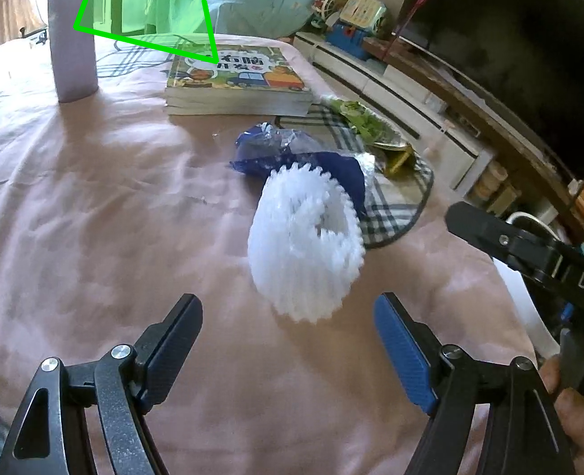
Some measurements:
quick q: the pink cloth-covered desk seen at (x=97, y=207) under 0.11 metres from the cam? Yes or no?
no

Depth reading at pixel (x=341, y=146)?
0.267 metres

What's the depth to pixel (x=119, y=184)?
0.177 metres

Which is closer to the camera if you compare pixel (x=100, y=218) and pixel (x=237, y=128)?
pixel (x=100, y=218)

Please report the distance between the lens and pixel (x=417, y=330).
0.086 metres

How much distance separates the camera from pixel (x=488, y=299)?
0.190 metres

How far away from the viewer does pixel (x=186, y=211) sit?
0.179 metres

